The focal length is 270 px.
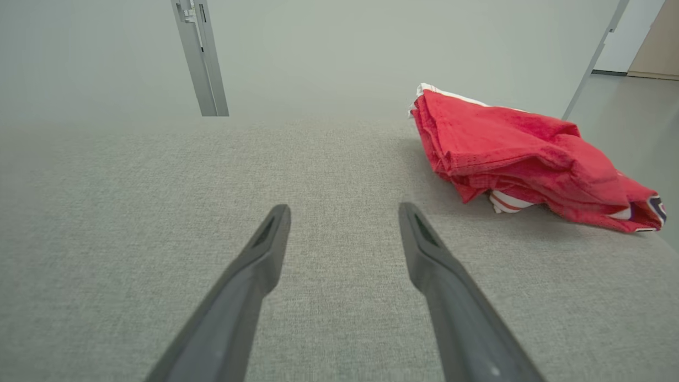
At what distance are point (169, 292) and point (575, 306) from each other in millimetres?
281

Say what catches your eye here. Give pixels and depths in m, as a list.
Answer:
- garment [522,158]: 0.201 m

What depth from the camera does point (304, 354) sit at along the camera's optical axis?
0.157 m

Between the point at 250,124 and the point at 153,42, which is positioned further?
the point at 153,42

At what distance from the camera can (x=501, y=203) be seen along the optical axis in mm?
255

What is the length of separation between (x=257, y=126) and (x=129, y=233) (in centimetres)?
22.1

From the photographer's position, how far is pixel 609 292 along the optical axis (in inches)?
7.94

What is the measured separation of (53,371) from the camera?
0.457 feet

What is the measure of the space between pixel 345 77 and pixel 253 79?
8.99 inches

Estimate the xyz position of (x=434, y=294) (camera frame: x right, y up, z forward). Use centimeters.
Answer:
(2.6, -2.8, 7.5)

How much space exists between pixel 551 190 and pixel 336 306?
0.190m

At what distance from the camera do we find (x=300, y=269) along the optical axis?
19.7 centimetres

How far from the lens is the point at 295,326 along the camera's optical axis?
16.8 centimetres

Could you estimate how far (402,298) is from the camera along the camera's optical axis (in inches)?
7.32

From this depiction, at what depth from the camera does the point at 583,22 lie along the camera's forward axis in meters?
0.625

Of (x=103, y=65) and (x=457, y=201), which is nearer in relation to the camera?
(x=457, y=201)

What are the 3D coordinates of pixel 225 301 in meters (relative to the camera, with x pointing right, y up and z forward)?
(-0.028, -0.027, 0.066)
